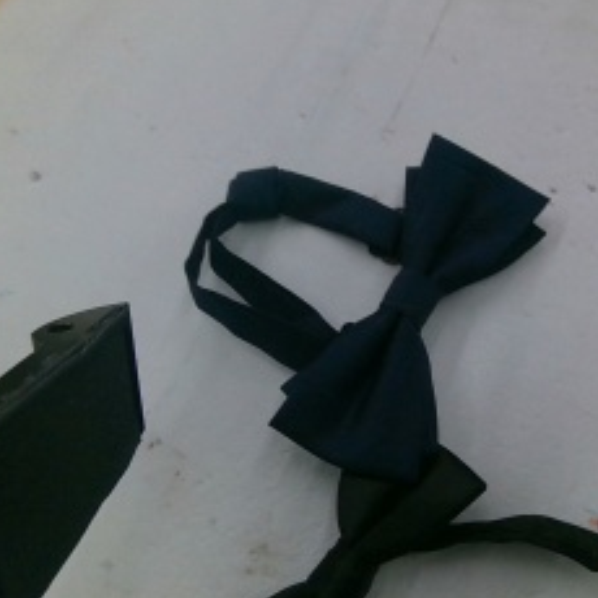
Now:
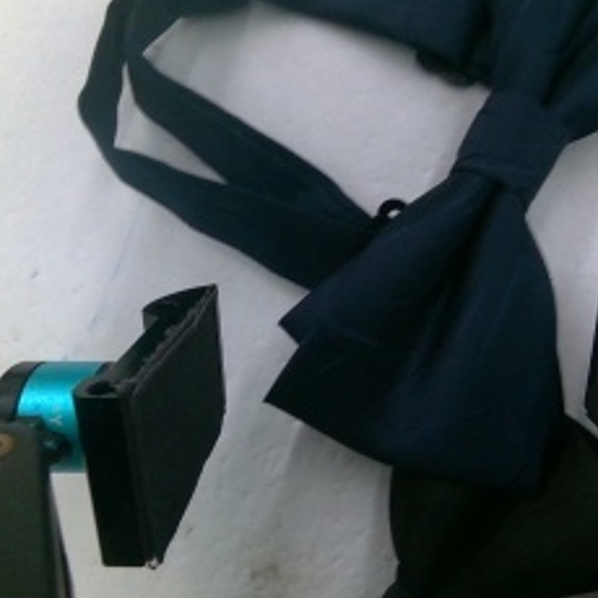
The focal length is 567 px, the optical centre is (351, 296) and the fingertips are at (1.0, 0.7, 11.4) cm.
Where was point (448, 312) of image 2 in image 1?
[372, 380]
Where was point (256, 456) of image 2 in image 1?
[260, 473]
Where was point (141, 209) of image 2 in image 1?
[207, 324]
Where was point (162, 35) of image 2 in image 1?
[229, 229]
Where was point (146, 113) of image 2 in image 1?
[214, 269]
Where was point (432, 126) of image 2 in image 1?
[376, 285]
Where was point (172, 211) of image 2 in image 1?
[224, 325]
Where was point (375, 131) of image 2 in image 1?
[345, 287]
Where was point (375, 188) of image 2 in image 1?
[342, 317]
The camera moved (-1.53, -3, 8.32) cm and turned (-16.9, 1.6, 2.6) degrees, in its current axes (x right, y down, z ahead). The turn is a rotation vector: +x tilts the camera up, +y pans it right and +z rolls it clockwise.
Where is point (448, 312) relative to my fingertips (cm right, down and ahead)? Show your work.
In image 1: (372, 380)
Lens distortion: small
Corrected for the turn = (372, 380) rotated by (16.9, -1.6, -2.6) degrees = (356, 211)
Parallax in y = 211 - 312 = -101 px
Pixels from centre = 211 - 296 = -85 px
Depth = (focal length * move down - pixels from centre * move ahead) / parallax = (567 * (-3) - (-85) * 8.32) / (-101) = (-1701 - (-707.2)) / (-101) = -993.8 / (-101) = 9.8 cm
Right of the camera = (x - centre x) * depth / focal length = (448 - 351) * 9.8 / 567 = 1.7 cm
Down from the camera = (y - centre y) * depth / focal length = (312 - 296) * 9.8 / 567 = 0.3 cm
Offset = (right, down, depth) - fingertips = (1.7, 0.3, 9.8) - (1.0, 0.7, 11.4) = (0.7, -0.4, -1.6) cm
Between the fingers? yes
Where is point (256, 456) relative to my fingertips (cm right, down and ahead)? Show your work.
In image 1: (260, 473)
Lens distortion: small
Corrected for the turn = (260, 473) rotated by (16.9, -1.6, -2.6) degrees = (252, 305)
Parallax in y = 305 - 456 = -151 px
Pixels from centre = 305 - 296 = 9 px
Depth = (focal length * move down - pixels from centre * move ahead) / parallax = (567 * (-3) - 9 * 8.32) / (-151) = (-1701 - 74.88) / (-151) = -1775.88 / (-151) = 11.8 cm
Right of the camera = (x - centre x) * depth / focal length = (256 - 351) * 11.8 / 567 = -2.0 cm
Down from the camera = (y - centre y) * depth / focal length = (456 - 296) * 11.8 / 567 = 3.3 cm
Offset = (right, down, depth) - fingertips = (-2.0, 3.3, 11.8) - (1.0, 0.7, 11.4) = (-3.0, 2.6, 0.4) cm
Between the fingers? no
